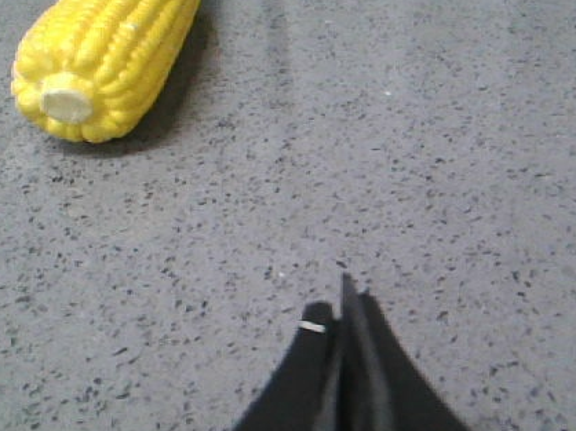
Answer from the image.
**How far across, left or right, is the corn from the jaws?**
82 millimeters to the left

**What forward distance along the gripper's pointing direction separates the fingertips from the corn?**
146 millimeters

